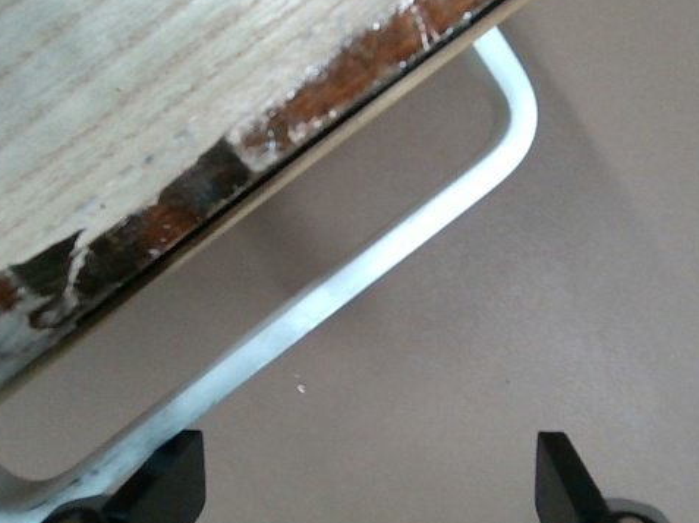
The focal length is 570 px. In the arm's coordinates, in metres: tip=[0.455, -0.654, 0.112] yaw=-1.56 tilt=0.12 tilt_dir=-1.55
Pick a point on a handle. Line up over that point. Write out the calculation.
Handle: pixel (371, 262)
Going straight down, the gripper lands at: (354, 349)
Error right in the image: about 0.001 m
Error up in the image: about 0.060 m
Image right, in the arm's axes = (cos(yaw), sin(yaw)) = (cos(-1.56), sin(-1.56)) = (0.011, -1.000)
Image up, in the arm's axes = (-sin(yaw), cos(yaw)) = (1.000, 0.011)
Move = error right * image right + error up * image up = 0.001 * (0.011, -1.000) + 0.060 * (1.000, 0.011) = (0.060, 0.000) m
Goal = tip + move = (0.455, -0.654) + (0.060, 0.000) = (0.515, -0.654) m
Length of the move = sqrt(0.060^2 + 0.000^2) = 0.060 m
Lined up before the move (within 0.02 m)? 0.060 >= 0.02, so no
